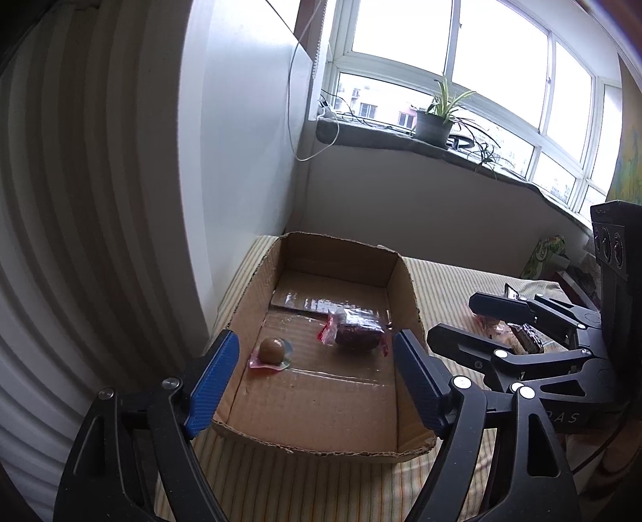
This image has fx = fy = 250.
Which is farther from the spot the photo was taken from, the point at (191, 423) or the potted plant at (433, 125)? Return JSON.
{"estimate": "potted plant at (433, 125)"}
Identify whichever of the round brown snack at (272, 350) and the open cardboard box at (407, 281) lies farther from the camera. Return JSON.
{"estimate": "open cardboard box"}
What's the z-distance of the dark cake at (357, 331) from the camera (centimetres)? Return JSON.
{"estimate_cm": 25}
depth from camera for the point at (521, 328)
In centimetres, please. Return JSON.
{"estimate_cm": 24}
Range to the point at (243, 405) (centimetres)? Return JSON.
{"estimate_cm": 19}
